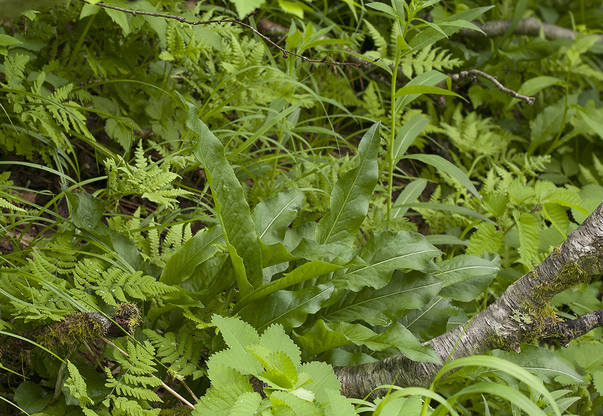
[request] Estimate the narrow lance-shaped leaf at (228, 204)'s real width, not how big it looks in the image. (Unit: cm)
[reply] Approximately 5 cm.
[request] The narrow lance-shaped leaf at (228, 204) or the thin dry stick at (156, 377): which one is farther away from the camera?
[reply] The narrow lance-shaped leaf.
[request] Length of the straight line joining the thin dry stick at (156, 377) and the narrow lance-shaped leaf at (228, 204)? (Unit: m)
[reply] Approximately 0.28 m.
